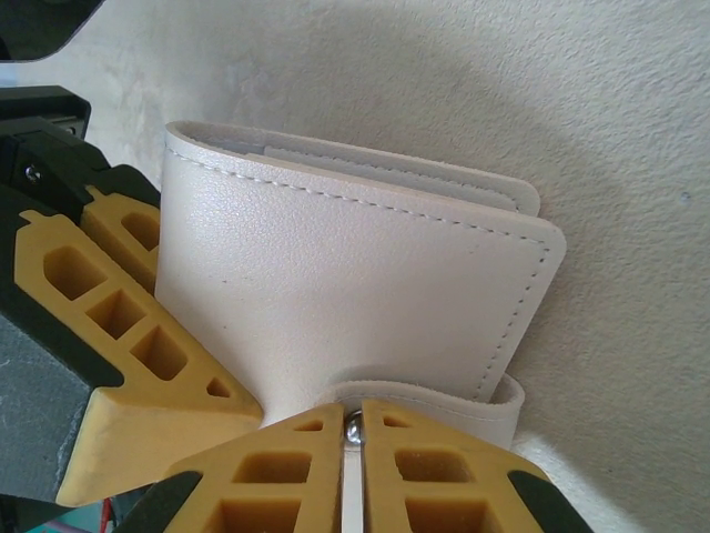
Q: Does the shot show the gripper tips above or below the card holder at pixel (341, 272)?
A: In the shot, the gripper tips are below the card holder at pixel (341, 272).
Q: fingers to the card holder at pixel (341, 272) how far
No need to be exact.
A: 35 millimetres in a straight line.
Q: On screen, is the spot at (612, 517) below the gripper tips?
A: Yes.
